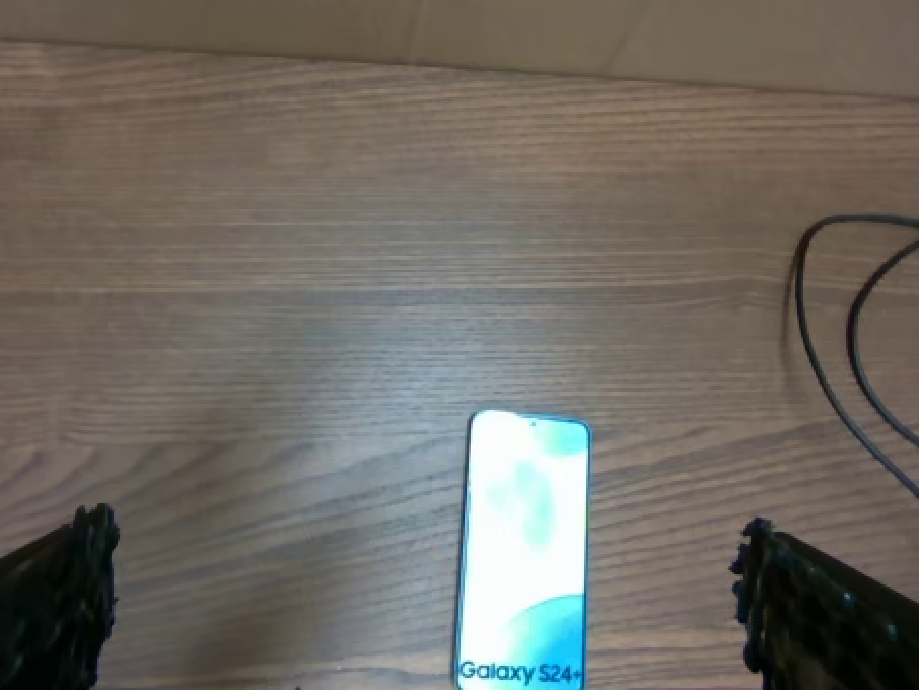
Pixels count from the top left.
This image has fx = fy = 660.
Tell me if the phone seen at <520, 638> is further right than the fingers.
Yes
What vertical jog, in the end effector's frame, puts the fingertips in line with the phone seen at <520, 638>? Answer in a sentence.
The up/down offset of the phone seen at <520, 638> from the tool axis, in the gripper's frame, is 25.3 centimetres down.
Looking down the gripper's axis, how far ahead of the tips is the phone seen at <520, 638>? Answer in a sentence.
The approach depth from the fingertips to the phone seen at <520, 638> is about 18.7 centimetres.
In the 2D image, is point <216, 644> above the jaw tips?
No.
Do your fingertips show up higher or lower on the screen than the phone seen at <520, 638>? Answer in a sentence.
The fingertips are higher in the image.
